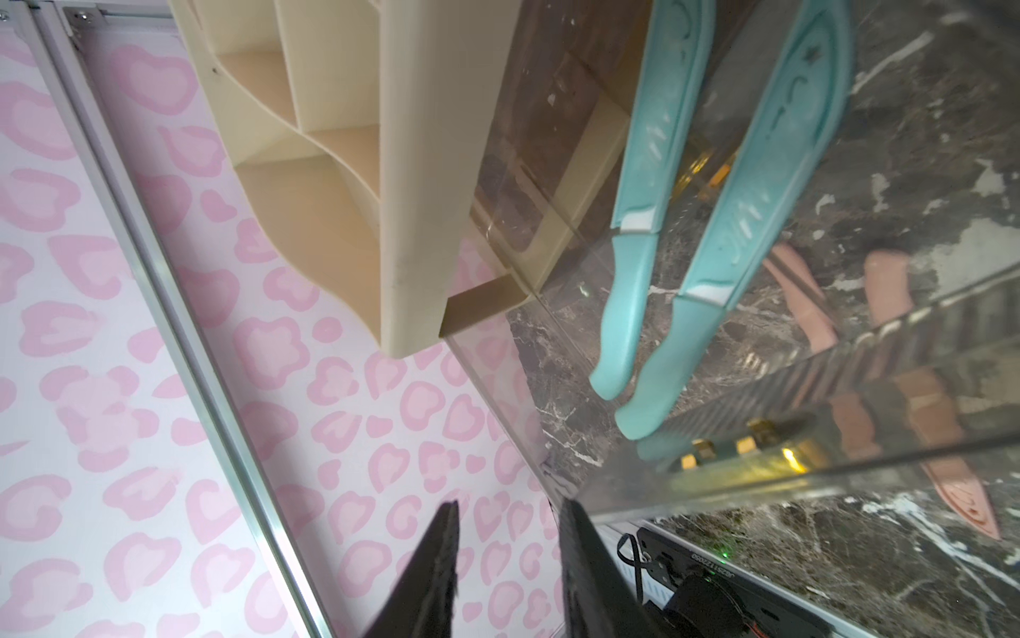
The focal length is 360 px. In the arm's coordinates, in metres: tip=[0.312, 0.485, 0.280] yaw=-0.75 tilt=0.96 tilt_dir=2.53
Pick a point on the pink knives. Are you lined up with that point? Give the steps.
Pink knives: at (883, 287)
Where the gripper would land if lowered vertically: (855, 267)
Offset right in the picture ≈ 0.017 m
Offset up in the picture ≈ -0.003 m
Picture right, in the arm's axes = (cos(yaw), sin(yaw)) = (cos(-0.75), sin(-0.75)) = (0.732, -0.682)
Picture up, in the arm's axes = (-sin(yaw), cos(yaw)) = (0.682, 0.732)
Move = offset right × picture right + offset up × picture up = 0.017 × (0.732, -0.682) + (-0.003) × (0.682, 0.732) = (0.010, -0.014) m
New position = tip + move = (0.312, 0.485) + (0.010, -0.014) = (0.322, 0.471) m
Distance to move = √(0.010² + (-0.014)²) = 0.017 m
Lined up (within 0.02 m)? 0.017 < 0.02, so yes
